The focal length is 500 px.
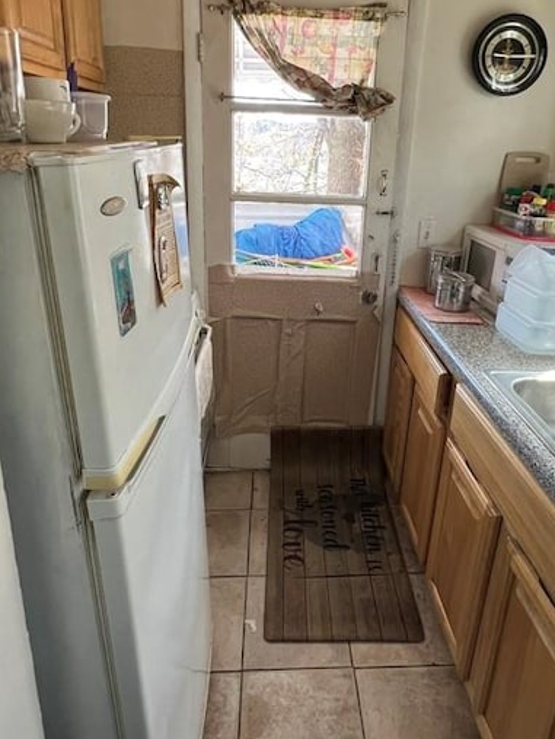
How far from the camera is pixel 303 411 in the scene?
2.39 metres

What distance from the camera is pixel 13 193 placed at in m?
0.61

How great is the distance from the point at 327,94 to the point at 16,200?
150 cm

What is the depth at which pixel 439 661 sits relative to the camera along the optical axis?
1730 mm

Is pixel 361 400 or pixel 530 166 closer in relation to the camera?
pixel 530 166

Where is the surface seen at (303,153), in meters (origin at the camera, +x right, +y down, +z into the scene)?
(0.11, -0.89, 1.90)

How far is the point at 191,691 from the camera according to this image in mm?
1317

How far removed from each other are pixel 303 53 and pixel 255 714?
2.17m

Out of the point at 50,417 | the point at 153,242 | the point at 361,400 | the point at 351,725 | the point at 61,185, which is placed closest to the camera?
the point at 61,185

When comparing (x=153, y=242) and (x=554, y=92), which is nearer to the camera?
(x=153, y=242)

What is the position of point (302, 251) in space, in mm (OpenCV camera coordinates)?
(110, -525, 2091)

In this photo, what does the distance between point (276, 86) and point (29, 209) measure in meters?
1.51

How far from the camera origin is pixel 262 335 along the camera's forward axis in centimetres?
224

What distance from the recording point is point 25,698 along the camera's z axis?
848 mm

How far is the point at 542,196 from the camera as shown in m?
1.80

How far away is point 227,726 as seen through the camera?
5.15ft

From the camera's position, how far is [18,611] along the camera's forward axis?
31.7 inches

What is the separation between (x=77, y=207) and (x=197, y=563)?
0.99m

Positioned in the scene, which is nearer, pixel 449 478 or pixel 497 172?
pixel 449 478

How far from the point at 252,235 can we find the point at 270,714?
161 centimetres

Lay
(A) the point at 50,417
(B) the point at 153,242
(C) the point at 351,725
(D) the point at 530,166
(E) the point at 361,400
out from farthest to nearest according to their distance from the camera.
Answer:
(E) the point at 361,400 → (D) the point at 530,166 → (C) the point at 351,725 → (B) the point at 153,242 → (A) the point at 50,417

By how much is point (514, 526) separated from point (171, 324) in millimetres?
903

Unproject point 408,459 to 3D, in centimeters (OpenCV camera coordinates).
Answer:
(52, 33, 201)
